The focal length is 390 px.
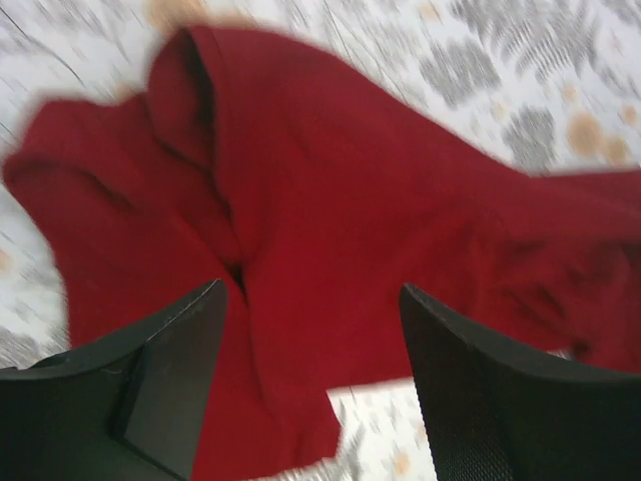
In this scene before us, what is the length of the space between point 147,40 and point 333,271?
0.201 meters

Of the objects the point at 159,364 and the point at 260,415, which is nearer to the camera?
the point at 159,364

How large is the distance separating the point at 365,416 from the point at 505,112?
279 millimetres

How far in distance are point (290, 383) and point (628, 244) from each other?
0.967 ft

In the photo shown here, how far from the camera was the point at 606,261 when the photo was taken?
1.031ft

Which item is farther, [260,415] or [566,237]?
[566,237]

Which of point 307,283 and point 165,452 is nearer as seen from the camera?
point 165,452

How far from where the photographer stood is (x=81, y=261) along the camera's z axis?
0.825 feet

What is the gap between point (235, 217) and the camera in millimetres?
265

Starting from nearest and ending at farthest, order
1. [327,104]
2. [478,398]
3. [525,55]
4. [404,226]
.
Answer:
[478,398] → [327,104] → [404,226] → [525,55]

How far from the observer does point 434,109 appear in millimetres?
315

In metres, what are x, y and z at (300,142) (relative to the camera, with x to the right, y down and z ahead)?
(-0.008, -0.072, 0.279)

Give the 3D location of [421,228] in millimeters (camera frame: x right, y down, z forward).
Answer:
(84, -12, 305)

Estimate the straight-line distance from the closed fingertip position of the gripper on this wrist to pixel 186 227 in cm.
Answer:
13.3

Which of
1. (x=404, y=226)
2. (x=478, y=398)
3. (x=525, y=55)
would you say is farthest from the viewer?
(x=525, y=55)

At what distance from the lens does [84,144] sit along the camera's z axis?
0.235 meters

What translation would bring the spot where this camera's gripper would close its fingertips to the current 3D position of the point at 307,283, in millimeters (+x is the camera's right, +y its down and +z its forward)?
(-2, 10, 134)

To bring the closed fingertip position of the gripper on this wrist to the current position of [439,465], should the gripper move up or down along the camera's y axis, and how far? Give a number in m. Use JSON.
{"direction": "down", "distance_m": 0.040}

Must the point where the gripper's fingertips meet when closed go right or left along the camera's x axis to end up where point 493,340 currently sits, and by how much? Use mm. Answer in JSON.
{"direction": "right", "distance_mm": 43}

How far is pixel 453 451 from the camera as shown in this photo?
0.091 m

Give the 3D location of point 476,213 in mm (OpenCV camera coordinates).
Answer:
(128, -24, 306)

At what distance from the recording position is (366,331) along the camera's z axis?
0.296 meters

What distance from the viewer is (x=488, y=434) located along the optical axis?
0.072 metres

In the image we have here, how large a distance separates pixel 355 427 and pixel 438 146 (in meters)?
0.231

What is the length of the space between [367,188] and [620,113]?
272 millimetres

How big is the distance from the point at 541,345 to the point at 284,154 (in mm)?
277

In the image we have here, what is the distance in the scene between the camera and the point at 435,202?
0.308 metres
